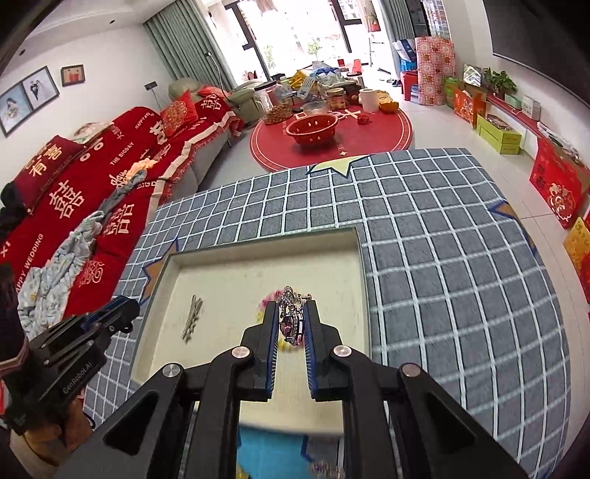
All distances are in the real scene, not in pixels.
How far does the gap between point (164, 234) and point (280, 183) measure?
0.275m

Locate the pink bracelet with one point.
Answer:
[268, 297]

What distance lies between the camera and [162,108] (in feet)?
6.930

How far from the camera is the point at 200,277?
12.77 inches

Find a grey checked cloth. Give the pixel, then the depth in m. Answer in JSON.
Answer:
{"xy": [443, 258], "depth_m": 0.222}

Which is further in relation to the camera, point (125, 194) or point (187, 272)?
point (125, 194)

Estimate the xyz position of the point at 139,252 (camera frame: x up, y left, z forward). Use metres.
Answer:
(-0.002, 0.341, 0.441)

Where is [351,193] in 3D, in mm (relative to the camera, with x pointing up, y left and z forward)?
(91, -97, 336)

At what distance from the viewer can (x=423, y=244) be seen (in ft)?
0.795

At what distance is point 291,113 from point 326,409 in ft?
3.826

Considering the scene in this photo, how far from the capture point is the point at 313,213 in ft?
1.092

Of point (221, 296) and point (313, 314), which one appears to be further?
point (221, 296)

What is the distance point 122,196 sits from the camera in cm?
104.4

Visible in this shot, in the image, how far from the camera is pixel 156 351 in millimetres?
266

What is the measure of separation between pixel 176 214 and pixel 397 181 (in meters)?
0.468

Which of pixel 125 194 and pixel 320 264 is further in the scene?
pixel 125 194

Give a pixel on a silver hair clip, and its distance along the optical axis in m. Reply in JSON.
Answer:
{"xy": [193, 322], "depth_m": 0.275}

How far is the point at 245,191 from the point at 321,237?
239 mm

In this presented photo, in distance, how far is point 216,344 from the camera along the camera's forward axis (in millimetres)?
246

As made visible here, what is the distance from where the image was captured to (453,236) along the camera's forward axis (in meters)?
0.232
